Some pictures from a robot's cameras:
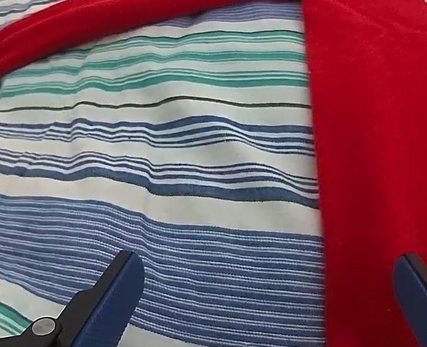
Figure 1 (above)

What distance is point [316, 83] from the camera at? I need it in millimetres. 183 mm.
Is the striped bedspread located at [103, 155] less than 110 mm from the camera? No.
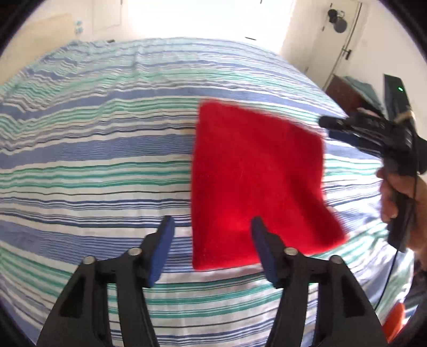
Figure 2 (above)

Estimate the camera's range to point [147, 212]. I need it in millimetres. 250 mm.
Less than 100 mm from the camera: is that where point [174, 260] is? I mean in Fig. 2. No.
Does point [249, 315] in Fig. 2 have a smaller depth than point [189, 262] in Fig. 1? No.
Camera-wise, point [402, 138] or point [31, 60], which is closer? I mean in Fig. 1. Point [402, 138].
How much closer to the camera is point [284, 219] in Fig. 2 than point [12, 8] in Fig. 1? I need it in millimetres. 84 mm.
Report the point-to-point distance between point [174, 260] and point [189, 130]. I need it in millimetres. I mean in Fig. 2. 273 mm.
